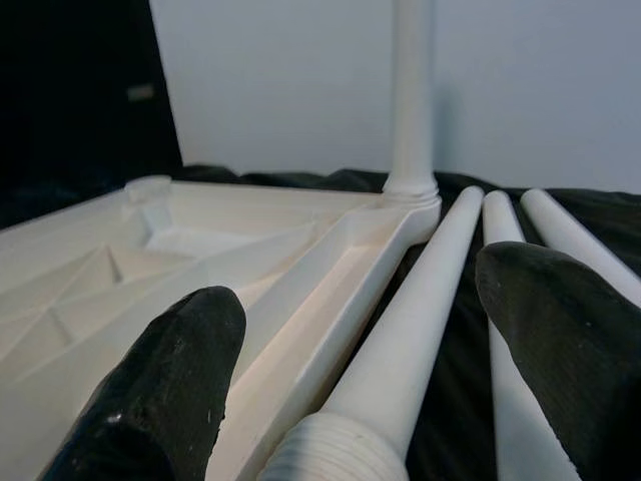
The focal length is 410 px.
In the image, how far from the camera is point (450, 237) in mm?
297

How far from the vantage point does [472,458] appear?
0.164 meters

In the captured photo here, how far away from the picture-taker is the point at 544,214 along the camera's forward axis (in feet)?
1.157

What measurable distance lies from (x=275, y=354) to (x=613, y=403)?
0.176m

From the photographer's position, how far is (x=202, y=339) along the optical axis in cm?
7.6

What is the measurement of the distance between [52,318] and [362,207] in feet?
0.785

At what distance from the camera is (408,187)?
13.96 inches

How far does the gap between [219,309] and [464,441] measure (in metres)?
0.138

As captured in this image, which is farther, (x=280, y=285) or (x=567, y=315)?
(x=280, y=285)

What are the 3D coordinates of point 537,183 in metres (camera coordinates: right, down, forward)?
(0.292, -0.064, 0.547)

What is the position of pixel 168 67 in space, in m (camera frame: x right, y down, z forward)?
(-0.266, -0.285, 0.706)

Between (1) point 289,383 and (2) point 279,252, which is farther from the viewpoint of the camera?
(2) point 279,252

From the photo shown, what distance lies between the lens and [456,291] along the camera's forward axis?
0.248 m

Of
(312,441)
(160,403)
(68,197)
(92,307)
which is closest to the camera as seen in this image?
(160,403)

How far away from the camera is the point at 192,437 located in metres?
0.070

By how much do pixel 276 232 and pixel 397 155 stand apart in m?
0.126

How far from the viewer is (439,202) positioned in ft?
1.175

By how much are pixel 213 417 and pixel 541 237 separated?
0.334 metres

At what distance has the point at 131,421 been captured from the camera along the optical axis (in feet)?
0.185

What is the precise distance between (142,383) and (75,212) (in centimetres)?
42.6

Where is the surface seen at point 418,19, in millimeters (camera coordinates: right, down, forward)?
(75, -163, 313)

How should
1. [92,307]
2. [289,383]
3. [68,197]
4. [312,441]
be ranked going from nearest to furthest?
[312,441], [289,383], [92,307], [68,197]

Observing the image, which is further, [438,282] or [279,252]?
[279,252]
